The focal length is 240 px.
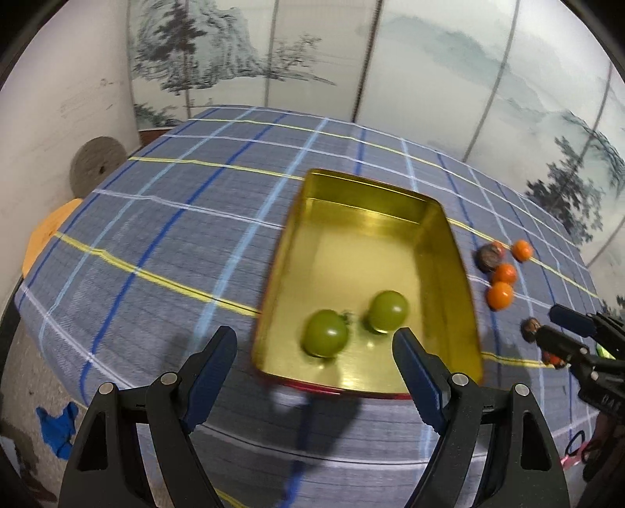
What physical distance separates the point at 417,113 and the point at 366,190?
73.6 cm

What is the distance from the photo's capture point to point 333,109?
0.832 metres

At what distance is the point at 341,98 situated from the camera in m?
0.783

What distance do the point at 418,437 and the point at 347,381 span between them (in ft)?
0.273

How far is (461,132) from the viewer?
2.347ft

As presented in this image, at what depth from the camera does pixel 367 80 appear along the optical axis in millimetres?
677

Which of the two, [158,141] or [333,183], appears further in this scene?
[158,141]

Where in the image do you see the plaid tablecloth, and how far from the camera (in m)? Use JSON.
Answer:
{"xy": [156, 242], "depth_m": 0.234}

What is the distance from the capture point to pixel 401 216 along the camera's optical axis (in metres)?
0.306

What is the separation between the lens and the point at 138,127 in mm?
1142

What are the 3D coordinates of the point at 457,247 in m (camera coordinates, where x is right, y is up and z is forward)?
(0.154, 0.018, 0.222)

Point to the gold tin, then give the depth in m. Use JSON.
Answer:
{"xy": [461, 274], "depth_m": 0.207}

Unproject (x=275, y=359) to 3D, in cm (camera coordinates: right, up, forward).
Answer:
(-3.0, -7.6, 18.0)

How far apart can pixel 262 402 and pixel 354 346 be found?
0.090m

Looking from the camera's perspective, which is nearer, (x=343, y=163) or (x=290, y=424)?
(x=290, y=424)

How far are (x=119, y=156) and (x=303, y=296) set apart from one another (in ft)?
5.418

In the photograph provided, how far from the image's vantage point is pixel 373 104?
2.450 feet

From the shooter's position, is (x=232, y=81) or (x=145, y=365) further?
(x=232, y=81)

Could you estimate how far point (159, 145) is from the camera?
1.261ft
